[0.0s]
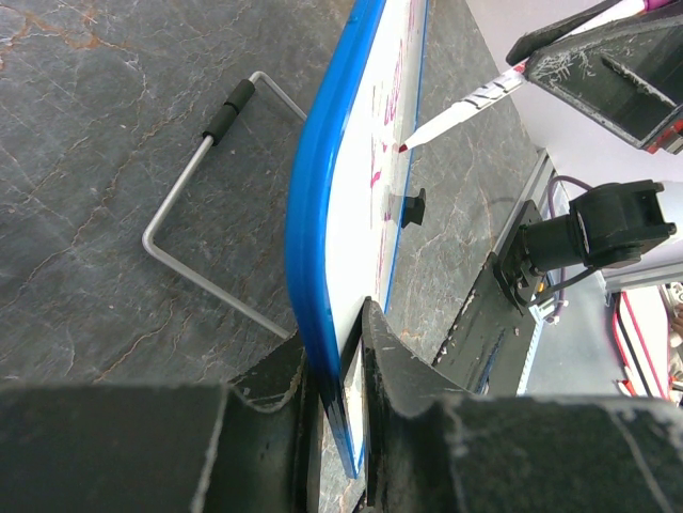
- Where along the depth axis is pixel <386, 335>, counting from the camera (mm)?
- 111 millimeters.
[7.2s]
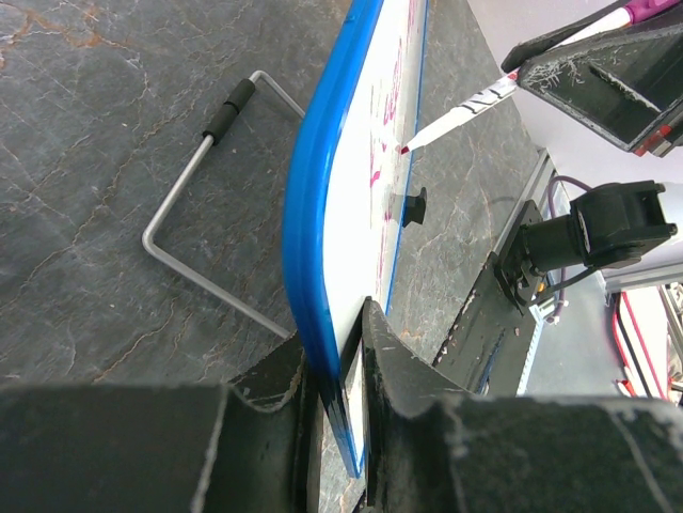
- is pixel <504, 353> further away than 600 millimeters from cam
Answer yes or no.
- No.
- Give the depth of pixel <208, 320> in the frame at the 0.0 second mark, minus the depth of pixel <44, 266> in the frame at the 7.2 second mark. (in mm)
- 46 millimeters.
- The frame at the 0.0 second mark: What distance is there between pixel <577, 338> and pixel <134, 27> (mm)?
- 651 millimeters.
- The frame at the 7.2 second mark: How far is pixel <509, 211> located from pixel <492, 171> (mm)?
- 57 millimeters.
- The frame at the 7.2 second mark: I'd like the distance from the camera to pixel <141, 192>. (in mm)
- 208 millimeters.
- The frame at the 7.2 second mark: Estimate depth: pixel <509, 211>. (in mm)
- 556 millimeters.
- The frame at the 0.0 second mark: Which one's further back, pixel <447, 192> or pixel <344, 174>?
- Pixel <447, 192>.
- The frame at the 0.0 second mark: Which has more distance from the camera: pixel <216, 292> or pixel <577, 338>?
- Pixel <577, 338>.
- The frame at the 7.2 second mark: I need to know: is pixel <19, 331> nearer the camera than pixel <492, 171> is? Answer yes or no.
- Yes.
